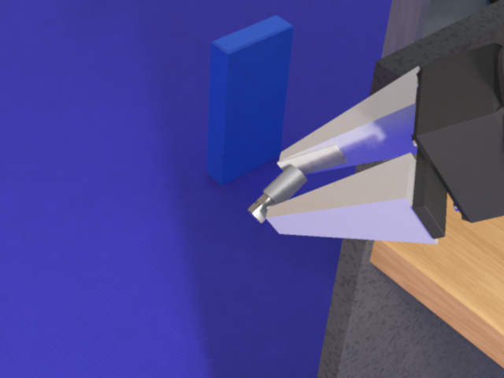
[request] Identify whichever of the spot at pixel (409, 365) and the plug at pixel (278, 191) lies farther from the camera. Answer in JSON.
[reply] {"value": "spot at pixel (409, 365)"}
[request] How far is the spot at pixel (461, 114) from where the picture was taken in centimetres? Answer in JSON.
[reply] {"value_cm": 34.7}
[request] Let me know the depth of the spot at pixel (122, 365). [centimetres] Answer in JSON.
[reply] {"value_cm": 148.5}
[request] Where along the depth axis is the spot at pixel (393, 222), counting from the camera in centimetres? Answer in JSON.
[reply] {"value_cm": 37.1}
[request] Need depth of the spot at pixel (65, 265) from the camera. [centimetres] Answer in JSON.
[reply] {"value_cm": 164.7}
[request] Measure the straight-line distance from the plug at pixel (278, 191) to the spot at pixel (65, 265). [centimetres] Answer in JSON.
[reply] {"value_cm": 128.6}
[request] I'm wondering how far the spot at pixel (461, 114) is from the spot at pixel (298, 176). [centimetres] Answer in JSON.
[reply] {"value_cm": 10.3}
